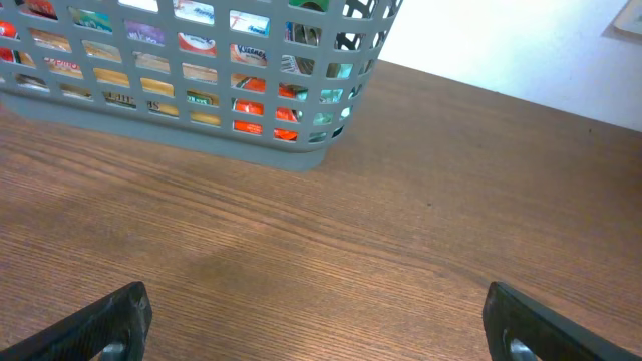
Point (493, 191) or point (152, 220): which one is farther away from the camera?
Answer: point (493, 191)
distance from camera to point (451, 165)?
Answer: about 15.5 inches
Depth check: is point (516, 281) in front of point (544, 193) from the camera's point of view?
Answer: yes
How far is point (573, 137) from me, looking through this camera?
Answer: about 20.4 inches
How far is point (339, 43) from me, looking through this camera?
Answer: about 9.1 inches
